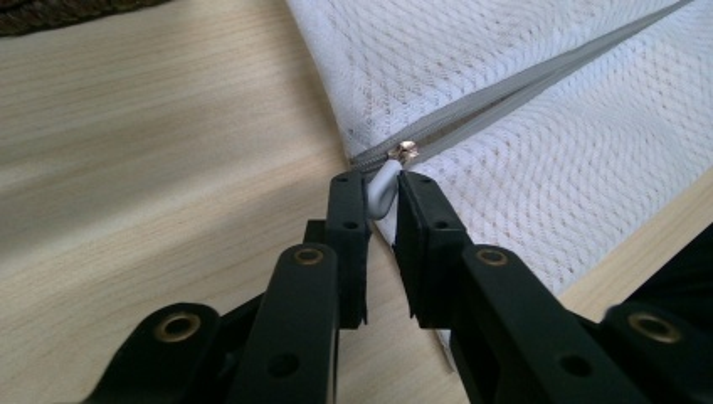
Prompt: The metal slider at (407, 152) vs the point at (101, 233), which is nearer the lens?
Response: the point at (101, 233)

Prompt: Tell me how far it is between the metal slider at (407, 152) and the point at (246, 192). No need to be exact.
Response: about 54 mm

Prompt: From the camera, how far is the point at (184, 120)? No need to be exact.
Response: about 113 mm

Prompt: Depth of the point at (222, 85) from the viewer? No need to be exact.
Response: about 120 mm

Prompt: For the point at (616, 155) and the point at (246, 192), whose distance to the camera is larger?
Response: the point at (616, 155)

